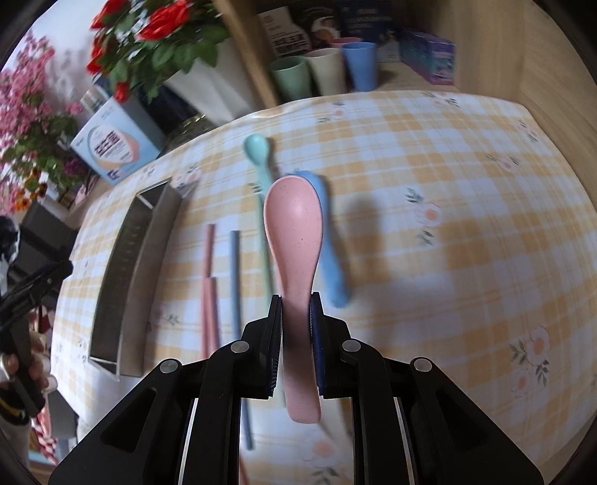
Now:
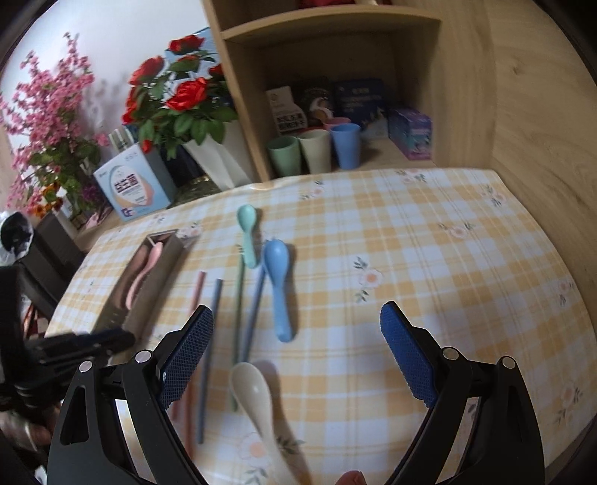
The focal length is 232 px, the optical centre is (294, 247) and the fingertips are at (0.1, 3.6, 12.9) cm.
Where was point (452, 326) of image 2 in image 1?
[521, 276]
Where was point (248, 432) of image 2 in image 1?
[309, 430]
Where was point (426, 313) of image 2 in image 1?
[496, 259]
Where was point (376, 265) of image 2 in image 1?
[432, 198]
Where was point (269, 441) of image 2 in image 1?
[338, 435]
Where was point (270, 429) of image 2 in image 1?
[338, 421]
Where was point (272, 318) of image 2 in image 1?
[321, 277]
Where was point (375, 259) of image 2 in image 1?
[429, 192]
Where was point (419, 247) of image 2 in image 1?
[472, 179]
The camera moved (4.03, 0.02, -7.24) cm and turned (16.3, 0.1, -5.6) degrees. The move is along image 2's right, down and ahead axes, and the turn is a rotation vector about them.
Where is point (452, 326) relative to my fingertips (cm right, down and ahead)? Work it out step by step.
Match in image 1: (521, 276)
Lens distortion: too large to triangulate
Depth by eye ≈ 19.5 cm
Right of the camera ≈ 17.0 cm
Down from the camera ≈ 8.5 cm
Offset = (right, down, depth) − fingertips = (17.0, 8.5, 19.5) − (0.1, 3.6, 12.9) = (16.9, 4.9, 6.6) cm
Between the fingers? no
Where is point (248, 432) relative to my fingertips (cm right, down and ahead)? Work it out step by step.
Match in image 1: (309, 430)
Lens distortion: significant, but it mostly cancels in the depth
Corrected for the turn = (309, 430) rotated by (-16.3, -0.1, 5.6) degrees = (286, 574)
Parallax in y = 574 − 432 = 142 px
Pixels from centre = 574 − 247 = 327 px
Depth = (focal length × move down − pixels from centre × move ahead) / parallax = (232 × 0.02 − 327 × (-7.24)) / 142 = (4.64 − (-2367.48)) / 142 = 2372.12 / 142 = 16.7 cm
Right of the camera ≈ -4.5 cm
Down from the camera ≈ 17.9 cm
Offset = (right, down, depth) − fingertips = (-4.5, 17.9, 16.7) − (0.1, 3.6, 12.9) = (-4.6, 14.3, 3.8) cm
Between the fingers? no
